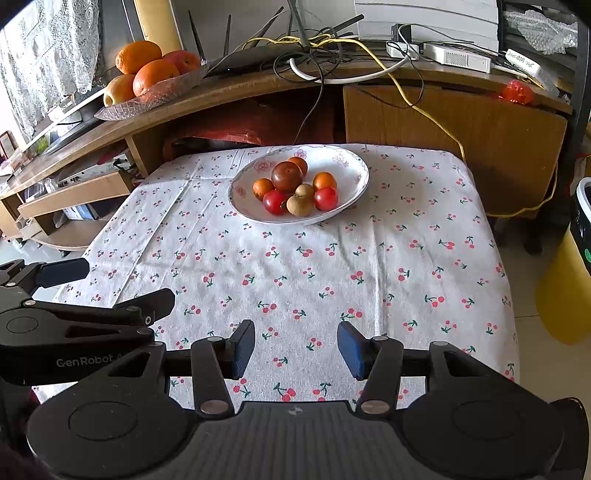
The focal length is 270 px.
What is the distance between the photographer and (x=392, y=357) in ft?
0.260

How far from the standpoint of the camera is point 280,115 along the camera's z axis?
49.2cm

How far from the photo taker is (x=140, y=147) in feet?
1.501

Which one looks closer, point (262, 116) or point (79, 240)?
point (262, 116)

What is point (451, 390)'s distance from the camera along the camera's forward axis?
5.7 centimetres

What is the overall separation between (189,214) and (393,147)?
336 millimetres

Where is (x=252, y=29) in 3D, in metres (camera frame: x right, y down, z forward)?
(-0.120, -0.624, 0.538)

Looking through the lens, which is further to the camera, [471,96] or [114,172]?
[114,172]

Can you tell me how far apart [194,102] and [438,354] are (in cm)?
45.8

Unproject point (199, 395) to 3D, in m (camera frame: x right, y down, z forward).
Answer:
(-0.025, 0.034, 0.060)

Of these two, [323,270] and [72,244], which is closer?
[323,270]

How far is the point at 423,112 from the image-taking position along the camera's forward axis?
0.332 metres

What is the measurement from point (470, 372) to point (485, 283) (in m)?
0.208

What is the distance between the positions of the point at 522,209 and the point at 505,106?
0.203 metres

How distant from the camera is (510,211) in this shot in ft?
1.384

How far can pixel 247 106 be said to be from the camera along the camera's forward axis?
0.495 m

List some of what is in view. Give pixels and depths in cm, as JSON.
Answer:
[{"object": "bowl", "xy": [354, 166], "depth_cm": 35.4}]

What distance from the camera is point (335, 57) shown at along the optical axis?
1.259ft
